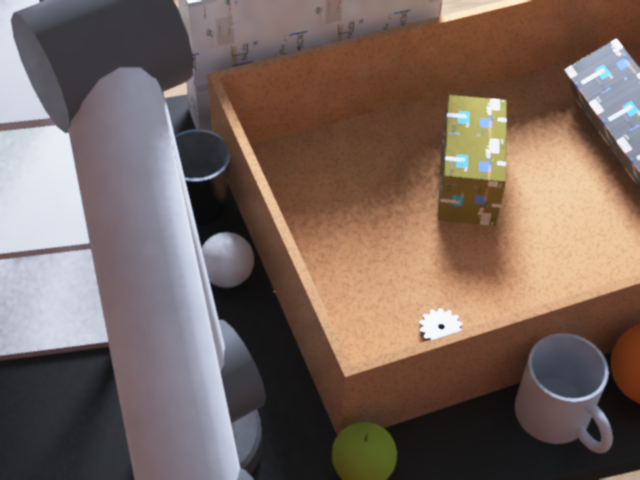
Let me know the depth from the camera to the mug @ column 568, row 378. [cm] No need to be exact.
The mug @ column 568, row 378 appears at a camera distance of 112 cm.
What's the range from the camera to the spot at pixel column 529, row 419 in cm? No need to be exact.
Along the camera's viewing axis, the spot at pixel column 529, row 419 is 108 cm out.
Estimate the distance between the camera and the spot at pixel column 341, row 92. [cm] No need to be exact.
The distance from the camera to the spot at pixel column 341, row 92 comes out to 130 cm.
